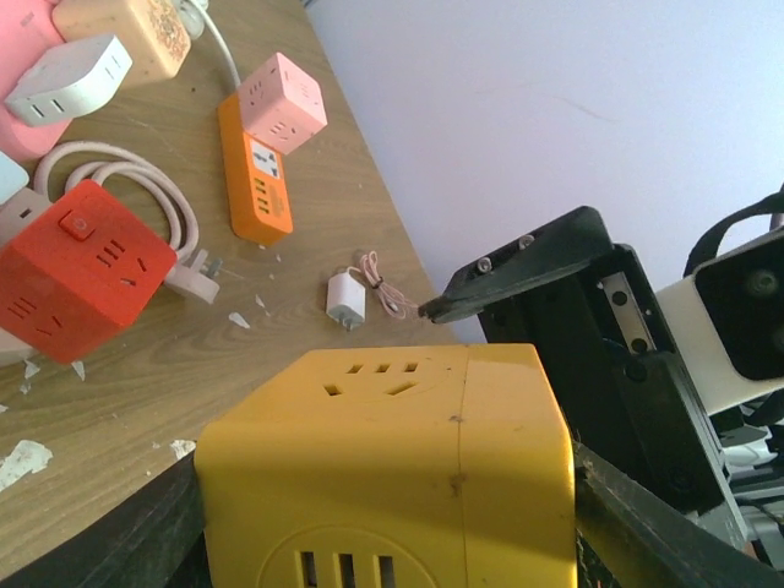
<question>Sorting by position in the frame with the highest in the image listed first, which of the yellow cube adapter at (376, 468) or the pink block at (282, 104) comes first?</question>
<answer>the pink block</answer>
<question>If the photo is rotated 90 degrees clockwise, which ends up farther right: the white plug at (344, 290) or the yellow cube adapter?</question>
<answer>the white plug</answer>
